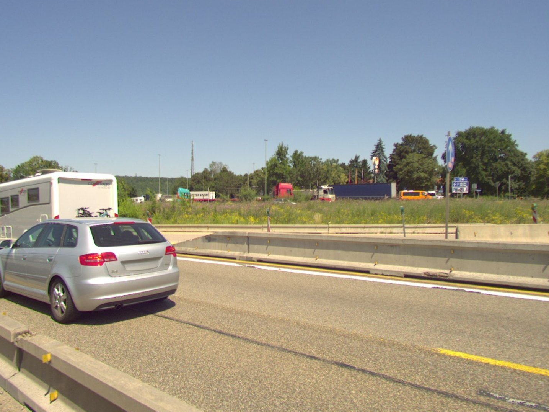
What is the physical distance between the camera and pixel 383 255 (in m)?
8.44

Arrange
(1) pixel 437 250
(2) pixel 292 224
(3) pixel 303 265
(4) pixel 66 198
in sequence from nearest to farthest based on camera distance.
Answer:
(1) pixel 437 250, (3) pixel 303 265, (4) pixel 66 198, (2) pixel 292 224

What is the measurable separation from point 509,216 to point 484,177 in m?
67.8

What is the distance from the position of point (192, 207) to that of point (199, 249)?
2995 cm

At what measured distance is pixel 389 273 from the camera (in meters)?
8.23

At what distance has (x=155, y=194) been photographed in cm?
3282

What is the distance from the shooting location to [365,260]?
342 inches

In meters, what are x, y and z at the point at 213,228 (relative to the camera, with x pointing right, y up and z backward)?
(-4.07, -1.47, -24.92)

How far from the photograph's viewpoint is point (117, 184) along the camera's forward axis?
41.4ft

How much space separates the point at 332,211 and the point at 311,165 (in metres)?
49.9

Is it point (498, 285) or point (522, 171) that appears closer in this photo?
point (498, 285)

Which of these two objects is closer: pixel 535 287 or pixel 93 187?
pixel 535 287

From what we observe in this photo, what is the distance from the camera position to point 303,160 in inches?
2855

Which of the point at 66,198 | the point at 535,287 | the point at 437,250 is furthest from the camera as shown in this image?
the point at 66,198

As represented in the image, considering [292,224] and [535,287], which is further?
[292,224]

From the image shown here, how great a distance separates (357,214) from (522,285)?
1961 centimetres

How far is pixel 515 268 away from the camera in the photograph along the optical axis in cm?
702

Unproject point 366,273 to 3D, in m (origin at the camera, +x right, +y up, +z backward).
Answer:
(2.03, -1.46, -8.68)

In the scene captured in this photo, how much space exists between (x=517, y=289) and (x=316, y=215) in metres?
20.7

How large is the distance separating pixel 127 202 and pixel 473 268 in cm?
1039

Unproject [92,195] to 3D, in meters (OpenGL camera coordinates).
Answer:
(-5.90, 0.33, -11.96)

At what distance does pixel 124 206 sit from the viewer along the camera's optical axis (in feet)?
42.0

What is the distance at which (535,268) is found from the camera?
6887 millimetres
